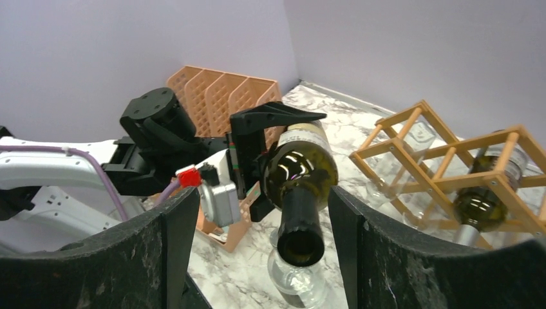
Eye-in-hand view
- the bottle at <300, 173> left/right of gripper: right
- the bottle at <300, 173> forward distance from tips along the gripper's axis: 63 mm
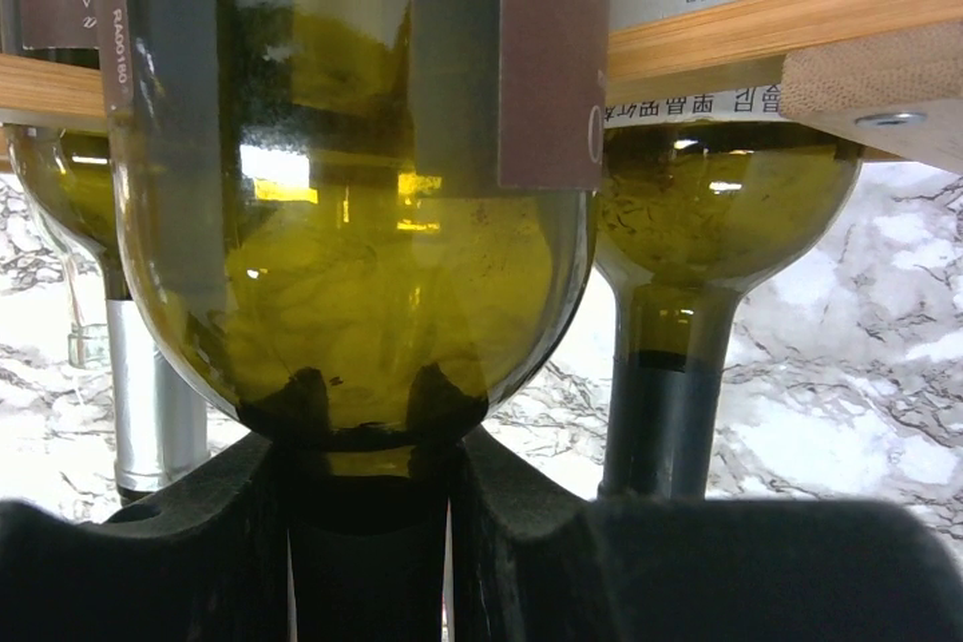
- the wine bottle at <47, 32> left/right of gripper: left
- the wine bottle at <47, 32> forward distance from tips along the gripper's axis: 39 mm
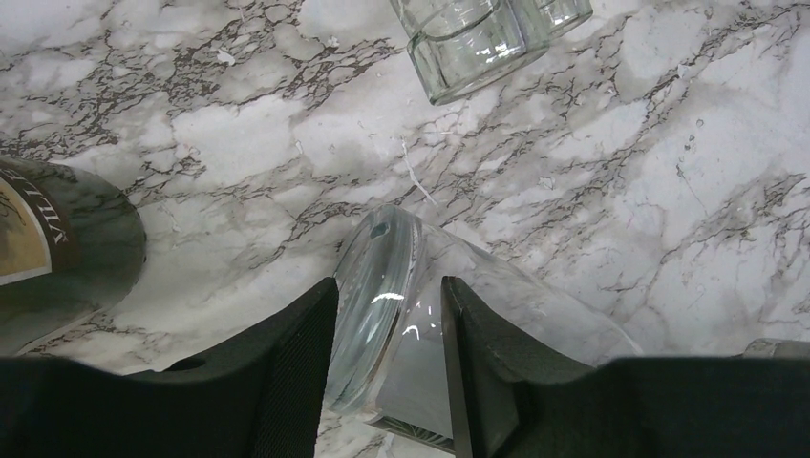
- the bottle at <72, 228> left/right of gripper: left
- the bottle at <72, 228> forward distance from tips along the gripper's axis: 10 mm
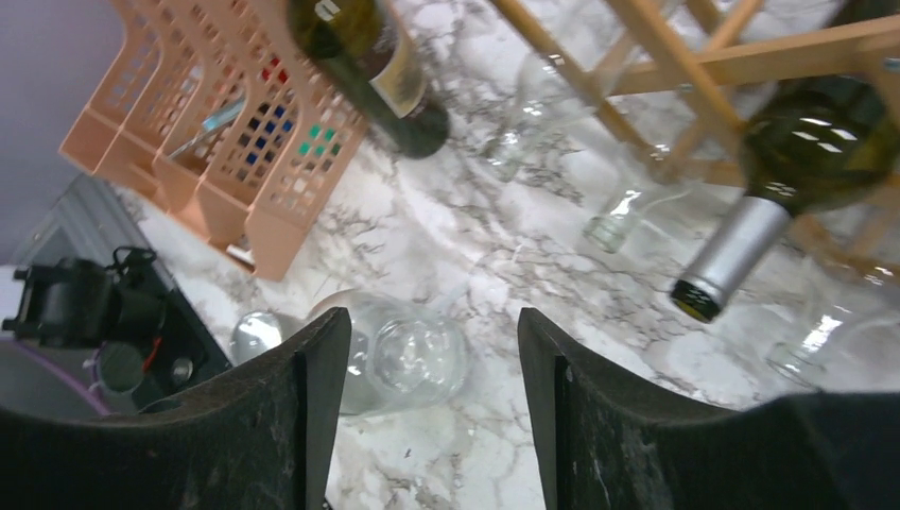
- the bottle at <351, 37> left/right of gripper: left
- the rack at <851, 48> forward distance from tips along the gripper's axis: 111 mm
